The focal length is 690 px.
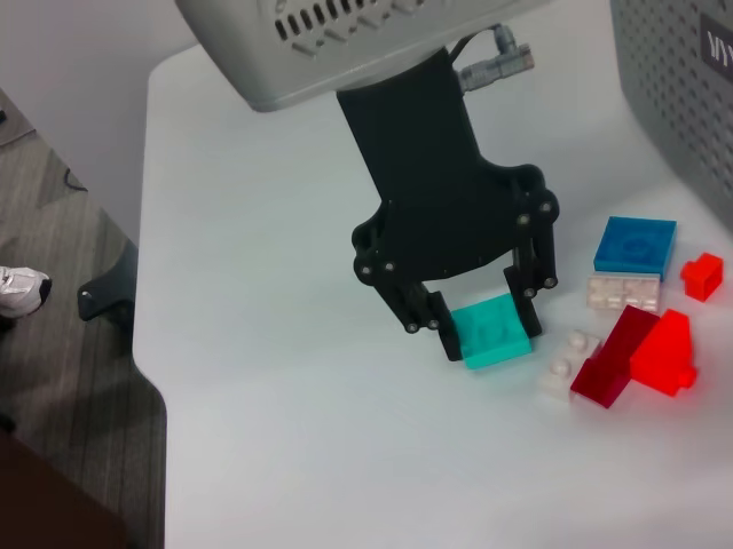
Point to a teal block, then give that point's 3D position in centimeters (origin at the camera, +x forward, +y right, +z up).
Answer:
(495, 331), at (33.3, 5.9, -2.5)

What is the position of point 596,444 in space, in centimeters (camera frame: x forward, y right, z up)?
(29.3, 9.3, -6.9)

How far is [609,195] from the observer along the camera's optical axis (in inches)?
14.82

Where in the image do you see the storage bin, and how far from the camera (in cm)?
(676, 93), 32.3 cm

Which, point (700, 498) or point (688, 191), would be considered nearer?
point (700, 498)

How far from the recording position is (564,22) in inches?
19.31

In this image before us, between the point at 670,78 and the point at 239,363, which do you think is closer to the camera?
the point at 670,78

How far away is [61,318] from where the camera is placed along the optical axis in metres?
1.64

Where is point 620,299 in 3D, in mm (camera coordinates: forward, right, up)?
(327, 116, -10)

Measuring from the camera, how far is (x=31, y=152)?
2.23 meters

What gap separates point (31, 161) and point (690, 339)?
7.454ft

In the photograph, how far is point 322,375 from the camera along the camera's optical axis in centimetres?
36.3

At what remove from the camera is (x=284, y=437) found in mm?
346

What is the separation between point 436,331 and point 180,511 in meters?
0.15

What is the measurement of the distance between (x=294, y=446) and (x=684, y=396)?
0.18 meters

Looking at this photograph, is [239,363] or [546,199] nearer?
[546,199]

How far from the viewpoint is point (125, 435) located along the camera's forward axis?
1.34 m

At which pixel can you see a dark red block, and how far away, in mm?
(613,357), 303 mm

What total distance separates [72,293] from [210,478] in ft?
4.85

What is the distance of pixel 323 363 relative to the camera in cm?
36.8
